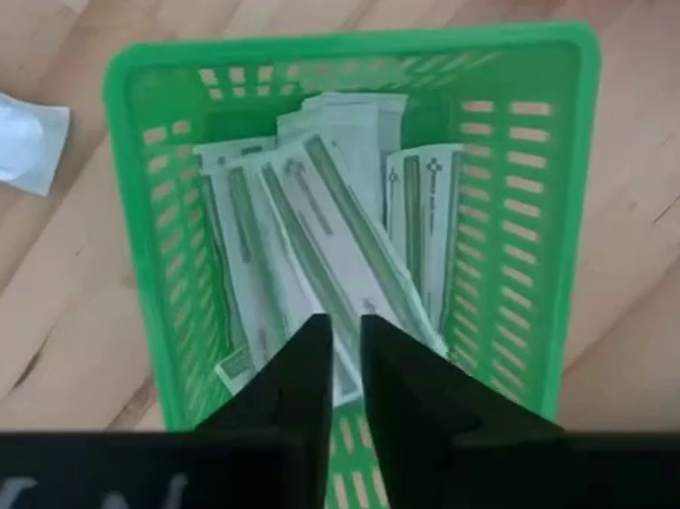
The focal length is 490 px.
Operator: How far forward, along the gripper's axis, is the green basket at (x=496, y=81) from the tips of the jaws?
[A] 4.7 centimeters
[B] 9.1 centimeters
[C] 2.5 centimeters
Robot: [A]
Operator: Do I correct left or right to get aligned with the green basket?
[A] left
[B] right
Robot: [B]
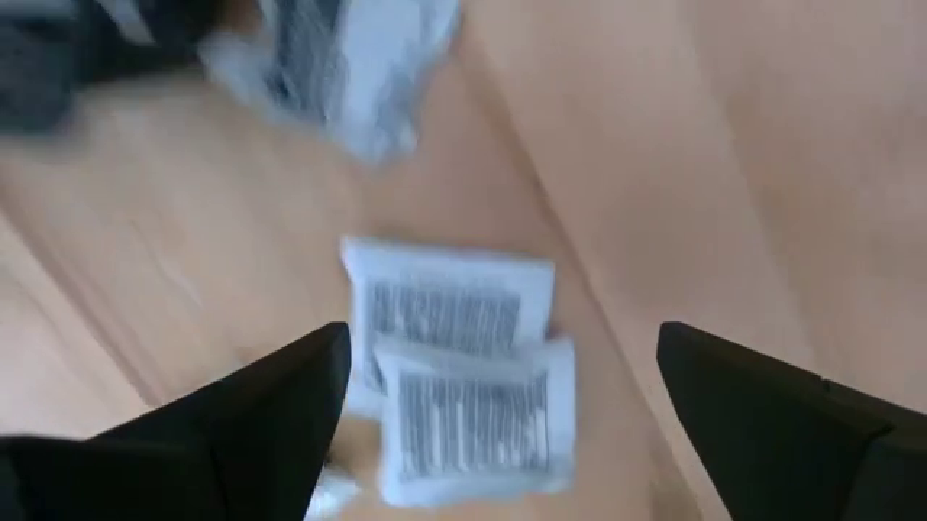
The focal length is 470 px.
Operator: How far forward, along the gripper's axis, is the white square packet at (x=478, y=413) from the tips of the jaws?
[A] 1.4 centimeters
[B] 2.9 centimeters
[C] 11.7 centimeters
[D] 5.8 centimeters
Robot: [A]
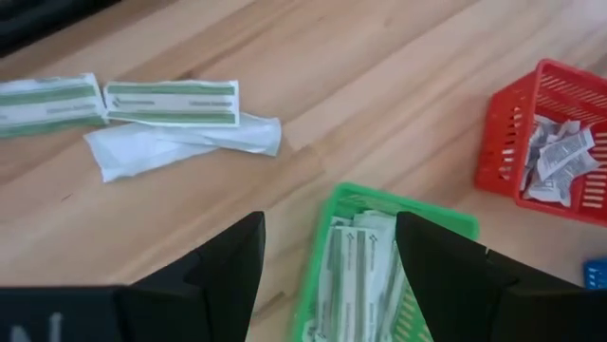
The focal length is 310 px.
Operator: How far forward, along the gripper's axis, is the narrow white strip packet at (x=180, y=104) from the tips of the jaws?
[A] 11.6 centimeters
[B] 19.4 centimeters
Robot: [A]
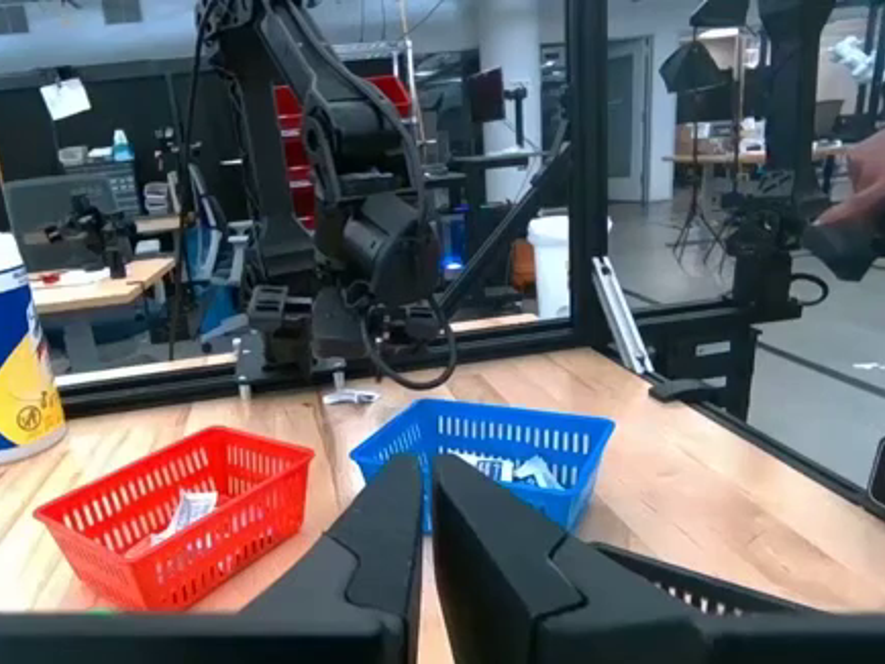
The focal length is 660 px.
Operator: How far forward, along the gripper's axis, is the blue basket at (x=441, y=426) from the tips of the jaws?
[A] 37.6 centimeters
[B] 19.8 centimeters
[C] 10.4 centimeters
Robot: [A]
